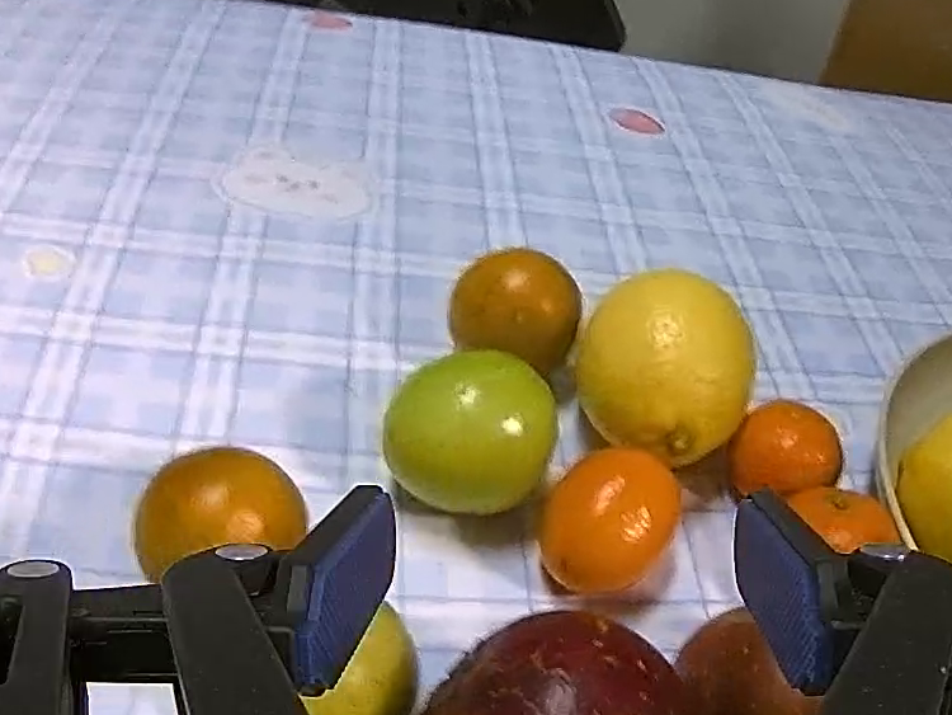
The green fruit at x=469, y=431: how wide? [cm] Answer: 4.5
